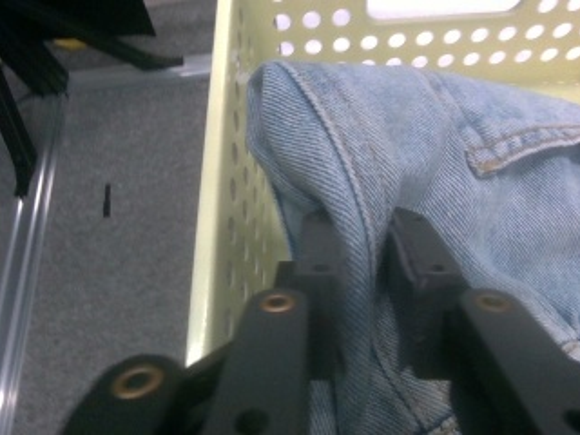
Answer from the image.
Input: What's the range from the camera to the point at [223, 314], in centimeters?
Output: 11.5cm from the camera.
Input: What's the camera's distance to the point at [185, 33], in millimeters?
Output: 1258mm or so.
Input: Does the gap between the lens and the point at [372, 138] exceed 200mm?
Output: no
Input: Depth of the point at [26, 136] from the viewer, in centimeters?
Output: It's 107.6cm away.
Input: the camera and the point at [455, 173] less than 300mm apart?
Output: yes
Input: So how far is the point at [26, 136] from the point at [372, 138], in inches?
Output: I'd say 47.7in.
